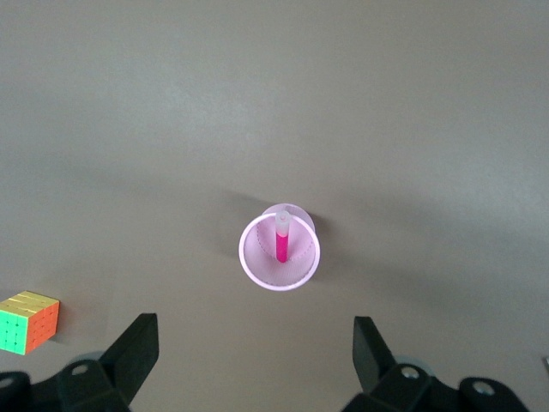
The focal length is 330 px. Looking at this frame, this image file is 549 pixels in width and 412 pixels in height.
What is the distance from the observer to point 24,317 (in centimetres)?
46.1

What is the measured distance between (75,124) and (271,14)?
0.310 m

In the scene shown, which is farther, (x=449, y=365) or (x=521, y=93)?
(x=449, y=365)

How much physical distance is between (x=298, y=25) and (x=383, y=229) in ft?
0.935

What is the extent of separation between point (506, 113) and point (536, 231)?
0.157 metres

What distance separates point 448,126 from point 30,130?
1.886 ft

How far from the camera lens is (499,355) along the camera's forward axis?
45.8cm

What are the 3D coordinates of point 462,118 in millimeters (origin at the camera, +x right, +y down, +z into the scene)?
(233, -114, 414)

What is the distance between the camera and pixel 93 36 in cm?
44.4

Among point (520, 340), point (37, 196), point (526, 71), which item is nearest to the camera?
point (526, 71)

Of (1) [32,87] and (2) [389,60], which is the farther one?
(1) [32,87]

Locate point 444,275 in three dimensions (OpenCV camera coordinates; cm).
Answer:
(22.7, 8.9, 44.8)

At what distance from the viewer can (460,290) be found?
45.0 centimetres

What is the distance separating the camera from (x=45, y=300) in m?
0.507

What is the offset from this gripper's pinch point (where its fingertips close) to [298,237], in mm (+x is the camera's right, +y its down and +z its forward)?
(40, -25, 289)

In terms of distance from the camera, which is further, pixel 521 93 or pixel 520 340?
pixel 520 340

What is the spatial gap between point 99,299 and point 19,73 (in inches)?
13.52

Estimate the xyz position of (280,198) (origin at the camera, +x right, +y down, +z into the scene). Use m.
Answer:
(0.004, -0.015, 0.455)

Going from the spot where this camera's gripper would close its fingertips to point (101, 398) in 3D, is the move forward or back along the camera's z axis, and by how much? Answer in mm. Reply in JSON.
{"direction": "back", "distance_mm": 80}

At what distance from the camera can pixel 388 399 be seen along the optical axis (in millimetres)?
88

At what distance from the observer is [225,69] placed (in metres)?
0.434

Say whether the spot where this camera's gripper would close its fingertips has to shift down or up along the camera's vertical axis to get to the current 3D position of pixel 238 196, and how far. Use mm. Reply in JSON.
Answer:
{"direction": "up", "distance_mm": 81}

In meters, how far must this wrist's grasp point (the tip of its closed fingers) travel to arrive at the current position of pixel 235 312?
0.340

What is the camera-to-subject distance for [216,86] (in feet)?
1.439

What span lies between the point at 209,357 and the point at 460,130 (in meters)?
0.474

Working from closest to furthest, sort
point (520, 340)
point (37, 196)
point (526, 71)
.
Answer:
1. point (526, 71)
2. point (520, 340)
3. point (37, 196)

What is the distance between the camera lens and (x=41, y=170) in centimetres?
48.3
